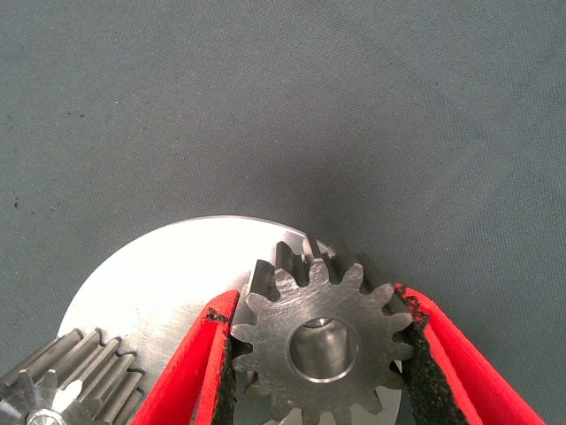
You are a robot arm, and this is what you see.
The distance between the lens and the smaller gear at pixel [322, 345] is 8.0 centimeters.
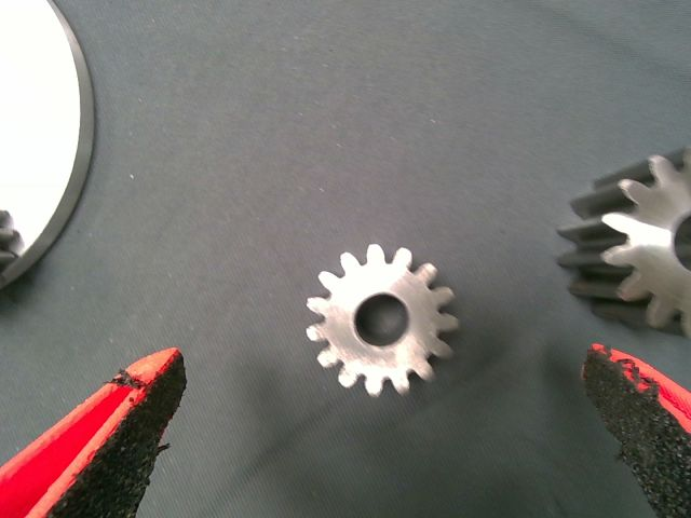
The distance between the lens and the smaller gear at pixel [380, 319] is 13.7 centimeters.
